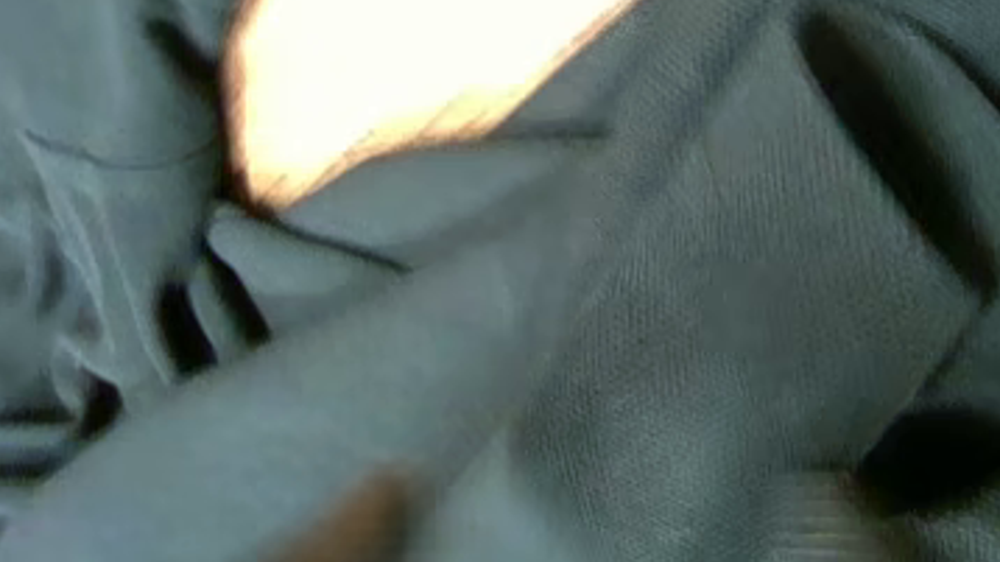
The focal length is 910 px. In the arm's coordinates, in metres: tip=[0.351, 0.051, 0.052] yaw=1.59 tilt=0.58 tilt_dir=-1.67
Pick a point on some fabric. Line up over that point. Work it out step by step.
Fabric: pixel (842, 241)
Where the gripper would land: (713, 401)
Gap right in the image ≈ 0.011 m
Gap up in the image ≈ 0.022 m
Image right, in the arm's axes = (cos(yaw), sin(yaw)) = (cos(1.59), sin(1.59)) = (-0.019, 1.000)
Image up, in the arm's axes = (-sin(yaw), cos(yaw)) = (-1.000, -0.019)
Move = gap right × image right + gap up × image up = 0.011 × (-0.019, 1.000) + 0.022 × (-1.000, -0.019) = (-0.022, 0.011) m
Target = tip + move = (0.351, 0.051) + (-0.022, 0.011) = (0.329, 0.062) m
Length of the move = √((-0.022)² + 0.011²) = 0.025 m
Lined up before moving (within 0.02 m)? 0.025 ≥ 0.02, so no
